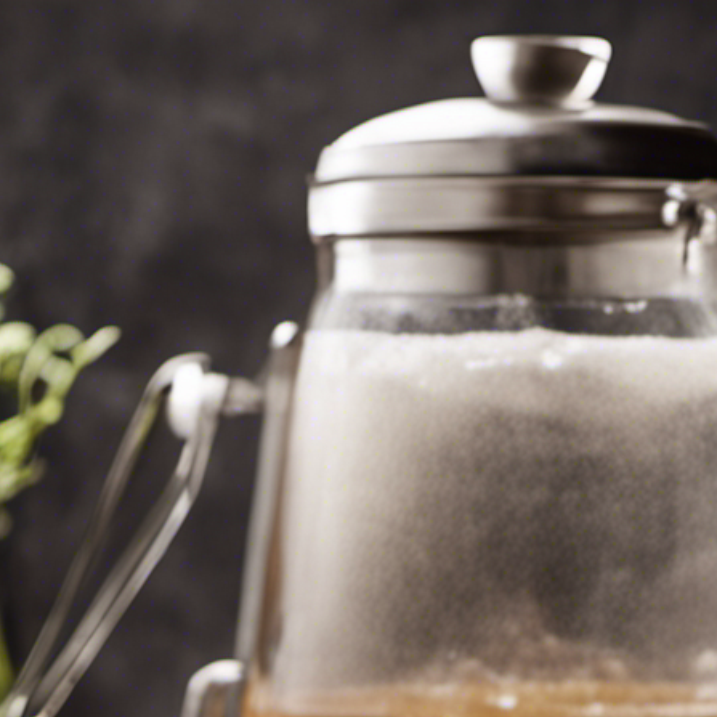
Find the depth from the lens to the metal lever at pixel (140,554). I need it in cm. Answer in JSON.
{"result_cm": 107.7}
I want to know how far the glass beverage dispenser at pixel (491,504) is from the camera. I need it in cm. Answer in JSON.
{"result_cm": 92.4}
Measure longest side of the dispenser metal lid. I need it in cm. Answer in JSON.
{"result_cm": 8.7}
